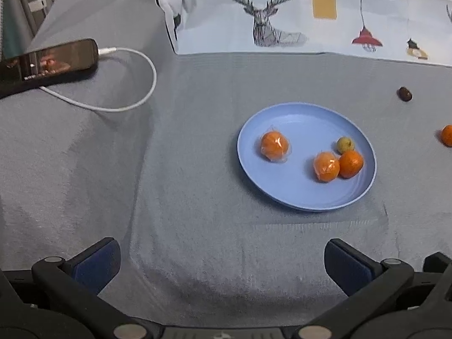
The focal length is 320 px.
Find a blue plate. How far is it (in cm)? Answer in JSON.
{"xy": [312, 128], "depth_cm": 47.0}
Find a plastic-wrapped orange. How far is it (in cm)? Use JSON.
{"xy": [275, 145], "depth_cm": 41.7}
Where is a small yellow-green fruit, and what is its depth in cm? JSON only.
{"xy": [345, 143], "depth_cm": 43.0}
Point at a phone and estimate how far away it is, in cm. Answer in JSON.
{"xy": [72, 61], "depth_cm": 31.9}
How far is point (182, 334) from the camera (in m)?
0.060
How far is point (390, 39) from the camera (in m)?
0.648
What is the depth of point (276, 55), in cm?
62.0
